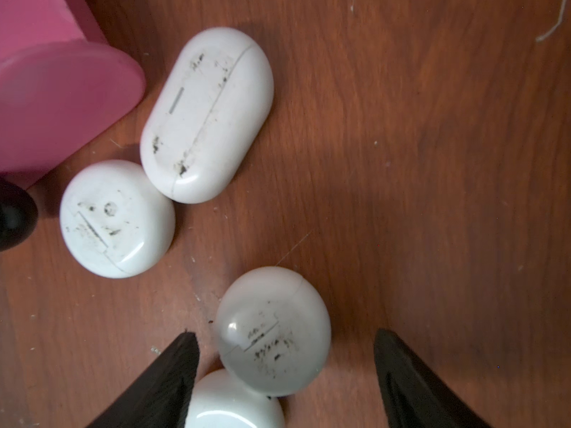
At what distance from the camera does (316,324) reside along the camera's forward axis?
0.299ft

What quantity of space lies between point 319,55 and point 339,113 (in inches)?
0.96

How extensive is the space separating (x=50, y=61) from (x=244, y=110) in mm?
59

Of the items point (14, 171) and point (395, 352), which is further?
point (14, 171)

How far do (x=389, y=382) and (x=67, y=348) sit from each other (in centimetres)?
16.3

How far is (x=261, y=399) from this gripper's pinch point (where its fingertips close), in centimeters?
2.6

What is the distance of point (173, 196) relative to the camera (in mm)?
97

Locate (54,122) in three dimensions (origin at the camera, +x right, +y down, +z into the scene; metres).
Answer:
(-0.092, -0.034, 0.097)

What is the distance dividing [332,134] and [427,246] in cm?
6.1

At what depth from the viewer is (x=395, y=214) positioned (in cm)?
10.2

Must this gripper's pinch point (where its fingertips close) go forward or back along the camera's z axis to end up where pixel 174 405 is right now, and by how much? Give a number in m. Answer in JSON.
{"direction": "back", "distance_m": 0.020}

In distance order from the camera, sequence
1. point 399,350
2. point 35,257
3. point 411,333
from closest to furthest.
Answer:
point 399,350 → point 411,333 → point 35,257

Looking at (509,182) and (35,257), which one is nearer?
(509,182)

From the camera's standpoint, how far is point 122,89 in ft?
0.330

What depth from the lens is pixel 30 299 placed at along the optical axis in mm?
134

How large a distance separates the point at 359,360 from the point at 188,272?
0.089 m

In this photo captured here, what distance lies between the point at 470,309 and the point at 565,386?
0.047m

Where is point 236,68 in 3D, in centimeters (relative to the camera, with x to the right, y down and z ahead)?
(-1.7, -4.8, 8.5)

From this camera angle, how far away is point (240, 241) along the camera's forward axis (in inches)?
4.45

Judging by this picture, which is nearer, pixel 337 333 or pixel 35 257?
pixel 337 333

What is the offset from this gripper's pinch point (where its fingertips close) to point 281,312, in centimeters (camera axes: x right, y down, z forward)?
(-0.4, -1.5, -0.6)

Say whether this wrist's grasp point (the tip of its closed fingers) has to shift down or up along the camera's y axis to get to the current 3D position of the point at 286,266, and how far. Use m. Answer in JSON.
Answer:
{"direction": "up", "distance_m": 0.027}

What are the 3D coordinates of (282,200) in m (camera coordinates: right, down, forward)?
(-0.001, -0.006, 0.109)

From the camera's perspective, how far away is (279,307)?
9.0cm

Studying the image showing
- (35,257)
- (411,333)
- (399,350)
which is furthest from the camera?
(35,257)

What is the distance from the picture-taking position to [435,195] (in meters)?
0.100

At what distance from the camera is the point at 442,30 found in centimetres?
9.4
